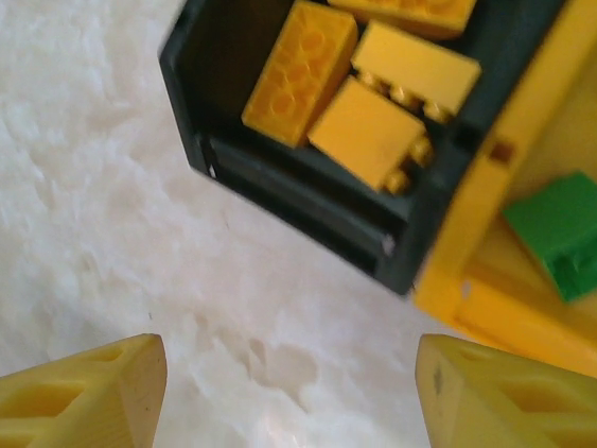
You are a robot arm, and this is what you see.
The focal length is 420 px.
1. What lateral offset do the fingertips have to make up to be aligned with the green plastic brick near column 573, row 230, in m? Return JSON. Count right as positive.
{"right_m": 0.096}
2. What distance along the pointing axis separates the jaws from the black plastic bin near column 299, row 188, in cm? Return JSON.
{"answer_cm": 8.6}
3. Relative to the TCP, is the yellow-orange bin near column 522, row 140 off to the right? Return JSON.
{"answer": true}
